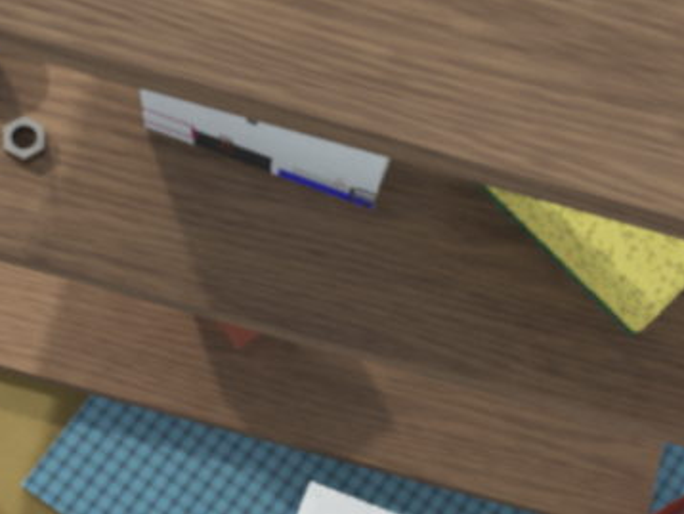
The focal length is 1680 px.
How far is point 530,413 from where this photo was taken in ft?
3.023

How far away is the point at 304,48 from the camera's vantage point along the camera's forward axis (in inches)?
18.44

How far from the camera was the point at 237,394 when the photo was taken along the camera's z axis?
3.000 ft

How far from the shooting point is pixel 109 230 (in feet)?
2.275

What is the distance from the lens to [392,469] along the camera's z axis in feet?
2.978
